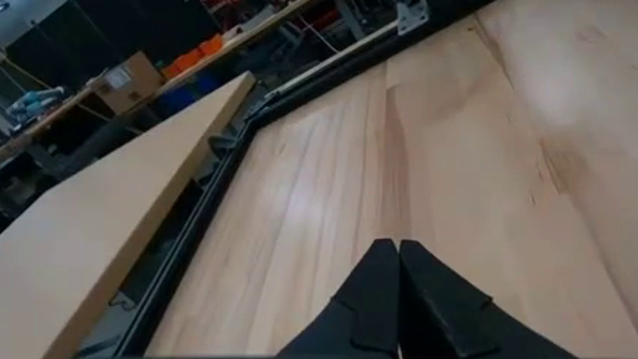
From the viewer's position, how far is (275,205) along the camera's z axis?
21.06 inches

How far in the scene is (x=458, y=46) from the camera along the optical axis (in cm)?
58.4

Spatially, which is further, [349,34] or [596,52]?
[349,34]

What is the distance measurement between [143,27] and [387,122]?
4492 millimetres

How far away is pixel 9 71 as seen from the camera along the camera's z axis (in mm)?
4788

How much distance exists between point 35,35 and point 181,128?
4.556 m

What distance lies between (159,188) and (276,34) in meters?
3.052

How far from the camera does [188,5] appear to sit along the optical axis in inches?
171.36

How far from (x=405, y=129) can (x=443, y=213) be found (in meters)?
0.162

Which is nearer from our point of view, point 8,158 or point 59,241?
point 59,241

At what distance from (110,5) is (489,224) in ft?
16.035

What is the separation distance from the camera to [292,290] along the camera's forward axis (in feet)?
1.272

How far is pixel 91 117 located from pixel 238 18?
1175 mm

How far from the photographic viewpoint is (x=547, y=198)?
29.8 centimetres

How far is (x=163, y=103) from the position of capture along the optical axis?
3.170m

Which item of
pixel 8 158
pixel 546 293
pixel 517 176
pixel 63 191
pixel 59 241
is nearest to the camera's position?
pixel 546 293

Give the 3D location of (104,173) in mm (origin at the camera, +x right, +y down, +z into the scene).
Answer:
(-452, -12, 1055)

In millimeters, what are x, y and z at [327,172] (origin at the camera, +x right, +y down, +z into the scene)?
(11, -8, 521)

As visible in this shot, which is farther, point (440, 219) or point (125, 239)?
point (125, 239)

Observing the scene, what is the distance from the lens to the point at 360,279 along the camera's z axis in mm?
82

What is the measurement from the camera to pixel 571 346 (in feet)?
0.705

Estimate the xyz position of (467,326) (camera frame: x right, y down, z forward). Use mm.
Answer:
(21, 21, 65)

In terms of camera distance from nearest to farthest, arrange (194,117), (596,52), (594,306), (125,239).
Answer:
(594,306) → (596,52) → (125,239) → (194,117)
